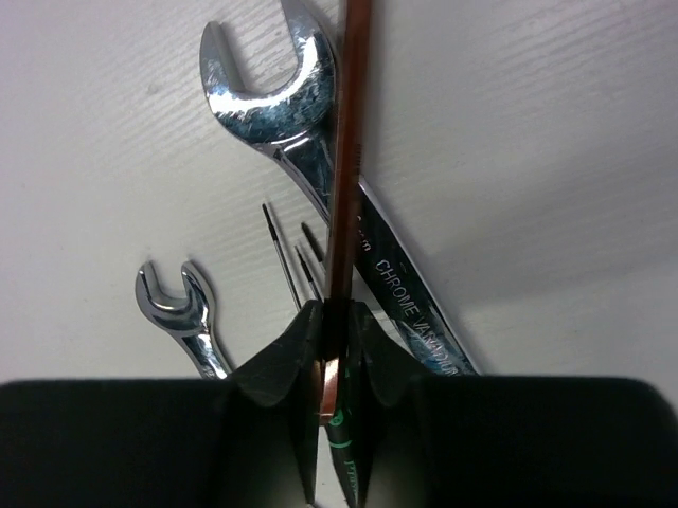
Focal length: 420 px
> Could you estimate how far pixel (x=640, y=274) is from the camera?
124 millimetres
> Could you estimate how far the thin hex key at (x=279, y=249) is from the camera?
148 millimetres
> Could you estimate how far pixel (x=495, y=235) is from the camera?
130 millimetres
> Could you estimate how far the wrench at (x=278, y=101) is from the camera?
125 millimetres
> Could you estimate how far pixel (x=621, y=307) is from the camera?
130 millimetres
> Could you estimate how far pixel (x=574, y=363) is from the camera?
141 millimetres
